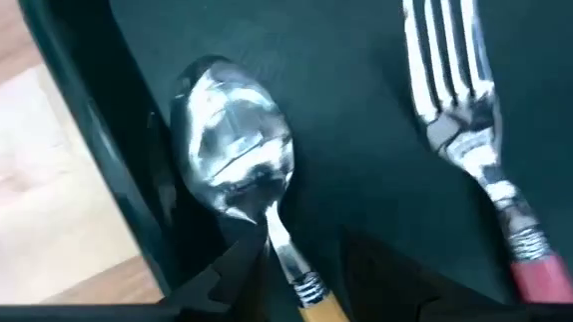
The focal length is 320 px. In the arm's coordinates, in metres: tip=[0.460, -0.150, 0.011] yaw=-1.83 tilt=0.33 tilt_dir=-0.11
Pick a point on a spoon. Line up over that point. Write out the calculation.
Spoon: pixel (251, 191)
Going straight down, the gripper lands at: (301, 231)
Offset right in the image ≈ -0.019 m
Offset up in the image ≈ 0.016 m
Image right, in the arm's axes = (cos(yaw), sin(yaw)) = (cos(-1.83), sin(-1.83)) = (-0.256, -0.967)
Image up, in the arm's axes = (-sin(yaw), cos(yaw)) = (0.967, -0.256)
Move = offset right * image right + offset up * image up = -0.019 * (-0.256, -0.967) + 0.016 * (0.967, -0.256) = (0.020, 0.014) m
Goal = tip + move = (0.460, -0.150) + (0.020, 0.014) = (0.480, -0.136) m
Length of the move = sqrt(0.020^2 + 0.014^2) = 0.024 m
Lined up before moving (within 0.02 m)? 0.024 >= 0.02, so no
